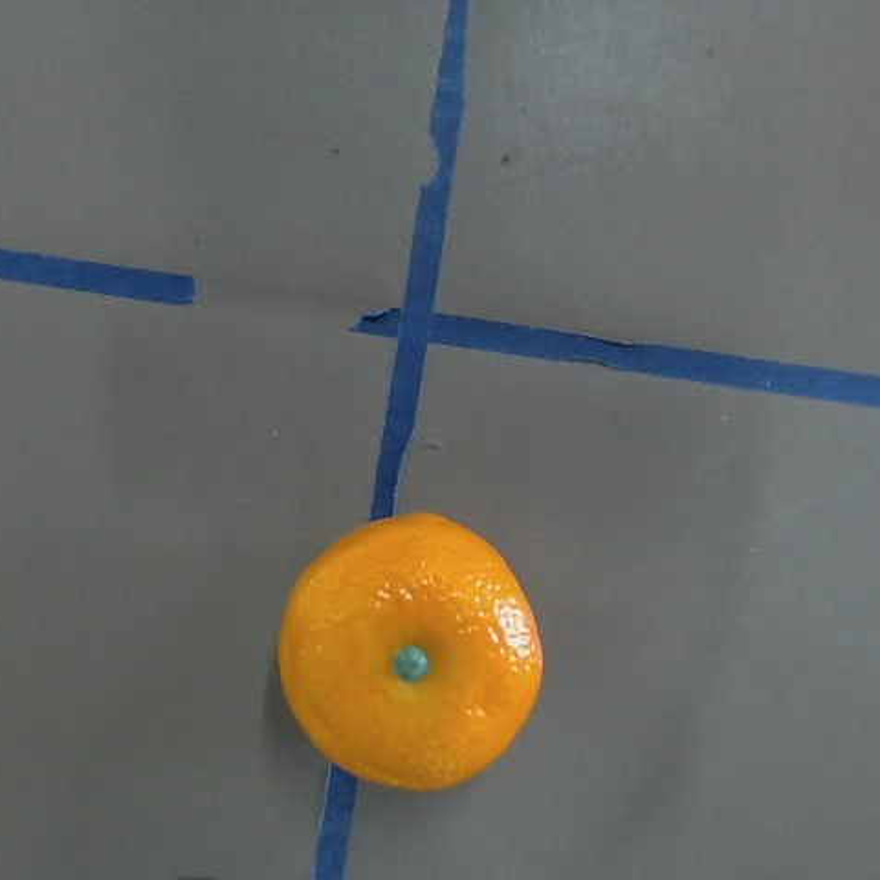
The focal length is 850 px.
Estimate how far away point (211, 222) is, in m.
0.274
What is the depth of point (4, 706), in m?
0.273
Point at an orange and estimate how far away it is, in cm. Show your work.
Position in the image: (411, 660)
Edges: (348, 533), (470, 776)
Span in the image = sqrt((470 - 348)**2 + (776 - 533)**2) = 272 px
Actual span ~ 7.1 cm
Depth = focal length * actual span / span in the image = 850 * 7.1 / 272 = 22.2 cm
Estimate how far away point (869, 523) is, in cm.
26.8
